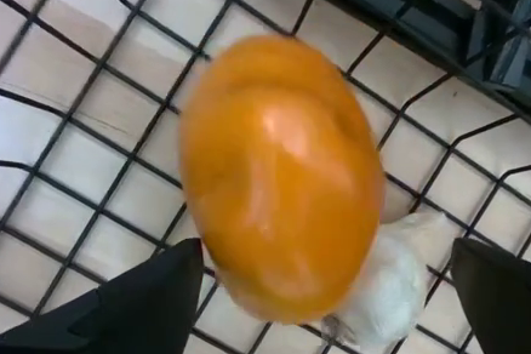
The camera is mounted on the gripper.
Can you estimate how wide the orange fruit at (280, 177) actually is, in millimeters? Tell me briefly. To fit around the orange fruit at (280, 177), the fingers should spread 56 mm.
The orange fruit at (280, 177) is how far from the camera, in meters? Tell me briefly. The orange fruit at (280, 177) appears at a camera distance of 0.095 m.
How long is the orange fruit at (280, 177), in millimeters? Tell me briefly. The true length of the orange fruit at (280, 177), not its pixel size, is 82 mm.
